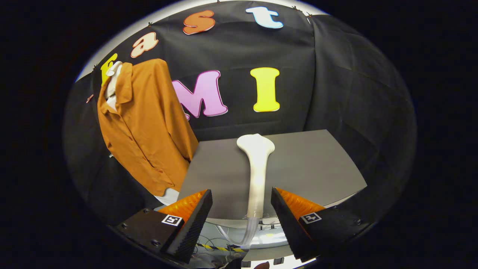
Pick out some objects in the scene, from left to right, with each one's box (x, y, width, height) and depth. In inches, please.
- purple letter M: [172, 70, 56, 48], 24.6 in
- yellow letter I: [250, 67, 30, 45], 22.9 in

